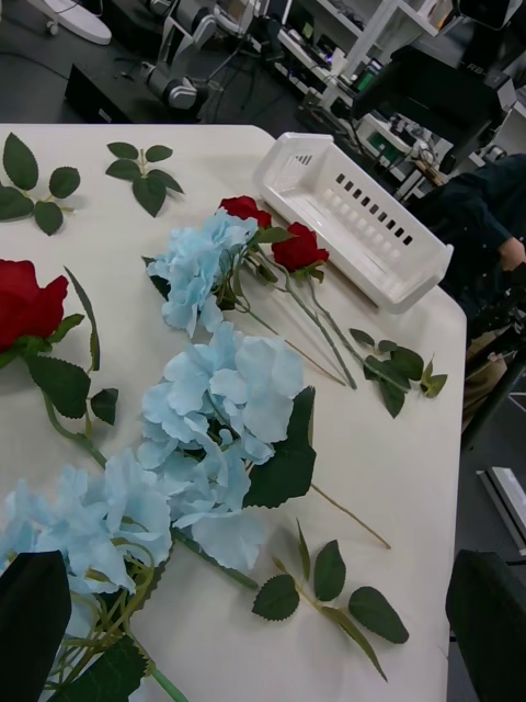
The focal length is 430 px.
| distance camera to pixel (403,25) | 462 centimeters |
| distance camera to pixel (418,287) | 73 centimeters |
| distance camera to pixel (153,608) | 28 centimeters |
